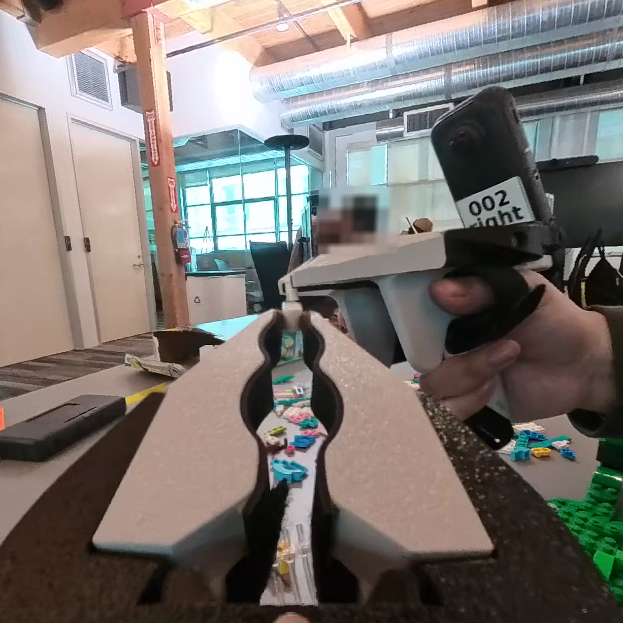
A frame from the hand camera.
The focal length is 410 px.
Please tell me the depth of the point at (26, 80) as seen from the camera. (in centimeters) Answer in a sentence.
The point at (26, 80) is at a depth of 389.8 centimeters.
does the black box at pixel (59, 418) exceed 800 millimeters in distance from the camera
no
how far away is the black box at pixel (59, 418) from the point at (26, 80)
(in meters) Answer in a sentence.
distance from the point at (26, 80) to the black box at pixel (59, 418) is roughly 4.771 meters
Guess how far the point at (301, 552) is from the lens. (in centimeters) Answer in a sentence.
The distance between the lens and the point at (301, 552) is 22.5 centimeters.
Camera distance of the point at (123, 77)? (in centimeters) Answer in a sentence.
From the viewpoint of this photo, the point at (123, 77) is 498.1 centimeters away.
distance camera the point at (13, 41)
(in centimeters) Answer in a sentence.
The estimated depth of the point at (13, 41) from the camera is 381.3 centimeters.
